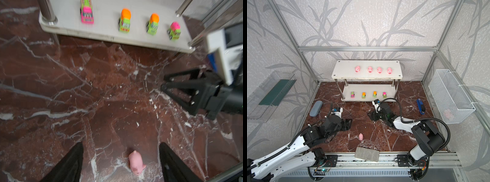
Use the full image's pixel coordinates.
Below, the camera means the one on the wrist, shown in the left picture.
Question: Determine whether the pig seen at <135, 163> is located at a distance greater than 40 cm from the camera.
Answer: no

Question: The point at <189, 54> — depth? In cm, please.
Answer: 48.7 cm

Question: How far off is the point at <211, 125> from the pig seen at <135, 163>? In cm, please.
Answer: 33.9 cm

Question: What is the distance between the camera and the point at <73, 116>? In cm, please.
Answer: 24.7 cm

Question: Looking at this photo, would you say the point at <241, 42> is nearer to the camera than the point at <239, 107>?
Answer: yes

